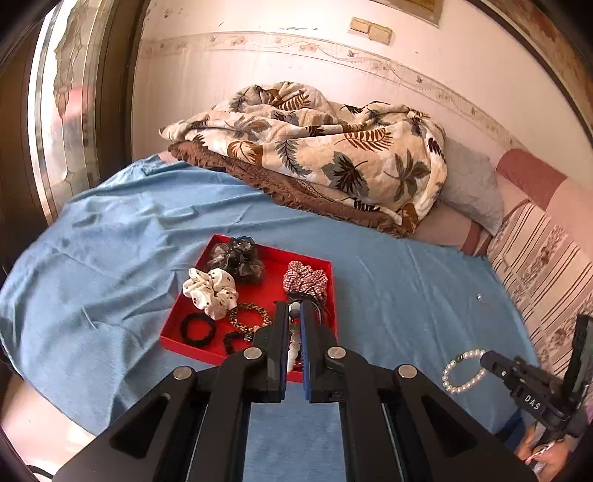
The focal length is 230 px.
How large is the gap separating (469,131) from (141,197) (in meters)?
1.274

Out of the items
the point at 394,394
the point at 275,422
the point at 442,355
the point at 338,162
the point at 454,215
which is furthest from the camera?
the point at 454,215

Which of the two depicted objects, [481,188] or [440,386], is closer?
[440,386]

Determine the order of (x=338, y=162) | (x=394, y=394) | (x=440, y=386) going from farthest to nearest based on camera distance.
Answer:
(x=338, y=162)
(x=440, y=386)
(x=394, y=394)

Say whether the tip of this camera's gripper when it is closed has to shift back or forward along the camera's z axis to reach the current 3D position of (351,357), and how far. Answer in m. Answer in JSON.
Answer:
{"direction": "back", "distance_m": 0.056}

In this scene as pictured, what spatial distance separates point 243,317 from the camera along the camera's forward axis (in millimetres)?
330

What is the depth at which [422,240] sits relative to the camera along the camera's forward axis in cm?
70.4

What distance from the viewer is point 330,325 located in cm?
33.2

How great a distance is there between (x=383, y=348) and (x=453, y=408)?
13.45 inches

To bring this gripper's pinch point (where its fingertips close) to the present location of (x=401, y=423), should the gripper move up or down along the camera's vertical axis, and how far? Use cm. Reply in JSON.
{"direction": "down", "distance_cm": 1.9}

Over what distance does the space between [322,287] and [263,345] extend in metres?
0.314

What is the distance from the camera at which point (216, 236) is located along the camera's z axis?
0.418 m

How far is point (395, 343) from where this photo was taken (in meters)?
0.359

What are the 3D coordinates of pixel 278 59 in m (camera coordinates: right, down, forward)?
(-0.066, -0.756, 0.677)

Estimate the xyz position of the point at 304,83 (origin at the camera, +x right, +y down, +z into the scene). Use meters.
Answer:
(0.038, -0.651, 0.730)

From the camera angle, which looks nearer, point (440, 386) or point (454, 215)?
point (440, 386)

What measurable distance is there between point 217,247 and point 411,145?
2.000 ft

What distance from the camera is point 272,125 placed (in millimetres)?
606

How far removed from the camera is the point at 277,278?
1.358 ft

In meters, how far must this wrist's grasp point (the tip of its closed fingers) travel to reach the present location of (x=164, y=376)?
0.225

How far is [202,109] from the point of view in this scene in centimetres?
82.5

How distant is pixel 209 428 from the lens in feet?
0.140

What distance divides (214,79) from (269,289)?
0.930m

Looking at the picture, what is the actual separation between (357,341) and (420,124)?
713 millimetres

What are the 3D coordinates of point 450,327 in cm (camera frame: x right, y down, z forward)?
(35.4, 18.0, 40.7)

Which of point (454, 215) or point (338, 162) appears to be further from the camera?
point (454, 215)

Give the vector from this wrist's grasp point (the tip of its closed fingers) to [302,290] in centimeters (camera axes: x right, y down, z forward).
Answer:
(1.3, 3.5, 24.7)
